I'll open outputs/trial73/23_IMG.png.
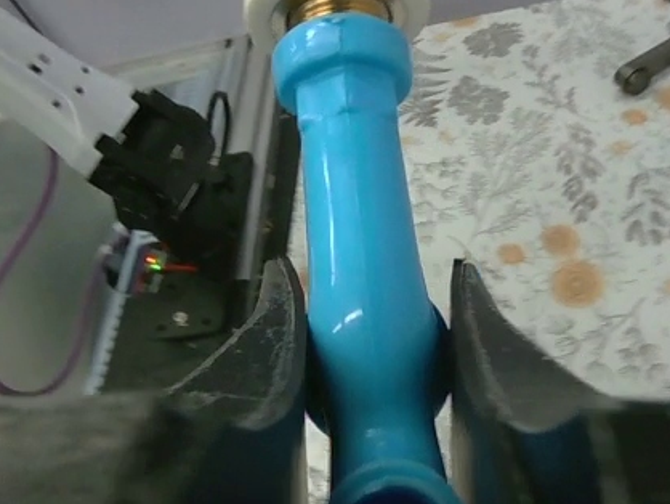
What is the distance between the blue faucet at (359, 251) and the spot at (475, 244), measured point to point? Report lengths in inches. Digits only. 15.8
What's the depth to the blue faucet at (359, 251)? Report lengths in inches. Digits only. 4.2
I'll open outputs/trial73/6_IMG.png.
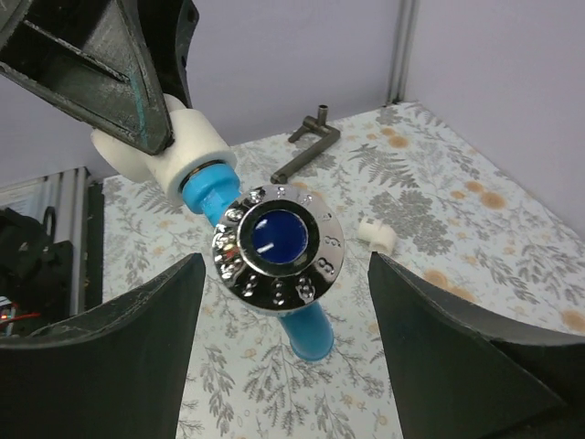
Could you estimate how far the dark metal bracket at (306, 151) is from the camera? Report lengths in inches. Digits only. 27.1
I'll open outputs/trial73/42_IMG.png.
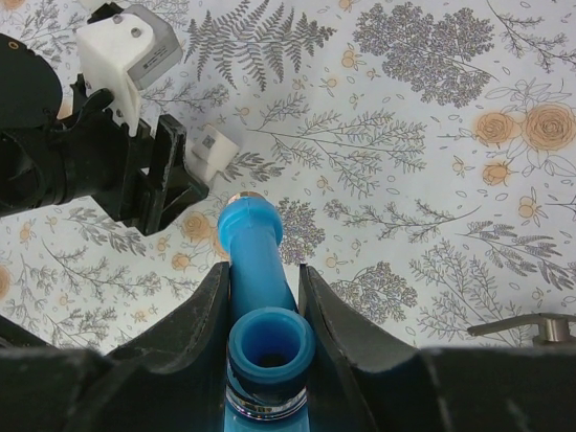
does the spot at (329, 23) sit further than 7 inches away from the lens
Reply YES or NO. YES
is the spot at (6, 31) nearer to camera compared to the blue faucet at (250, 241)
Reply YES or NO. NO
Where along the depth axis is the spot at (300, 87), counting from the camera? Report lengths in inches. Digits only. 15.7
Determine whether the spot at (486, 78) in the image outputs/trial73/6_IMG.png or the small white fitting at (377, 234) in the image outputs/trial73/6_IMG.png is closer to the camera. small white fitting at (377, 234) in the image outputs/trial73/6_IMG.png
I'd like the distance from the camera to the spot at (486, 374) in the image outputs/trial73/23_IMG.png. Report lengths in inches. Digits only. 3.4
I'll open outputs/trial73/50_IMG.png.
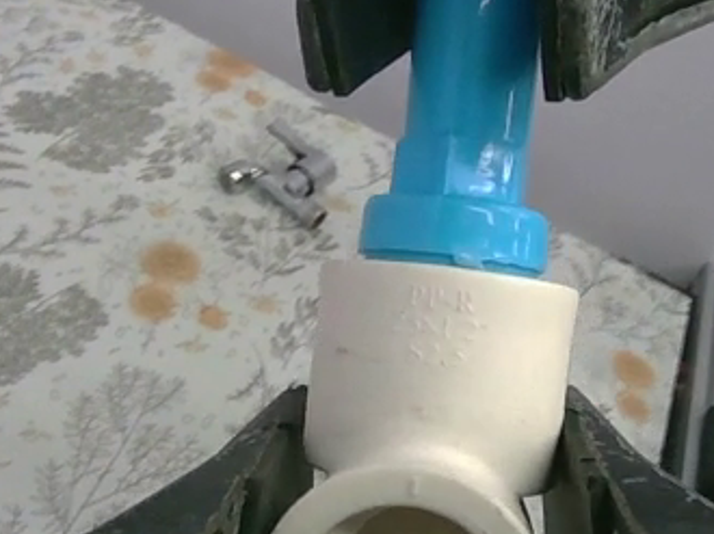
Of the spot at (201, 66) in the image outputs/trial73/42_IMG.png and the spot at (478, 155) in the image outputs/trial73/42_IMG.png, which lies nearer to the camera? spot at (478, 155) in the image outputs/trial73/42_IMG.png
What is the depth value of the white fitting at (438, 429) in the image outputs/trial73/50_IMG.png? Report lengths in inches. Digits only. 4.2
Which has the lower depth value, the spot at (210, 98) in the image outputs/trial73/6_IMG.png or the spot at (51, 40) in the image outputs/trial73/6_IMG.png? spot at (51, 40) in the image outputs/trial73/6_IMG.png
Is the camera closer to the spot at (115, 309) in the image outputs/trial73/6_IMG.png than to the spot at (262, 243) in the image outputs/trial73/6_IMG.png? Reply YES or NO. YES
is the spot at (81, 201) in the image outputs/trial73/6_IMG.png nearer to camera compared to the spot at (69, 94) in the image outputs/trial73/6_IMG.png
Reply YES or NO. NO
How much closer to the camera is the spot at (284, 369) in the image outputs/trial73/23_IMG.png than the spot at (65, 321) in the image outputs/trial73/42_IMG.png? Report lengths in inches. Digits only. 13.2
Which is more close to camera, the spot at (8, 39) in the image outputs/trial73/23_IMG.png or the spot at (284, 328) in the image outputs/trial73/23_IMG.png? spot at (284, 328) in the image outputs/trial73/23_IMG.png
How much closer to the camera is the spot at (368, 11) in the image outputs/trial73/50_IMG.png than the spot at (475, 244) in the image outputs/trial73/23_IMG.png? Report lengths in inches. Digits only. 14.8
